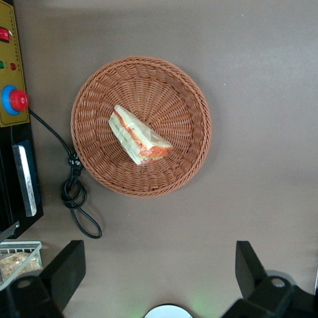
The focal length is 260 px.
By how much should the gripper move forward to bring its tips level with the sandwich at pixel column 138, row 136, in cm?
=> To be level with the sandwich at pixel column 138, row 136, the gripper must still advance 33.3 cm.
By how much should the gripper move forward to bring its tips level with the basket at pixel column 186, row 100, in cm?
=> To be level with the basket at pixel column 186, row 100, the gripper must still advance 41.1 cm.
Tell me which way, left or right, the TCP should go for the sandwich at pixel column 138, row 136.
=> Aligning the TCP with the sandwich at pixel column 138, row 136 requires a shift to the left.
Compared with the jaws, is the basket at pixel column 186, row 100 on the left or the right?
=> Measured against the claw, the basket at pixel column 186, row 100 lies right.
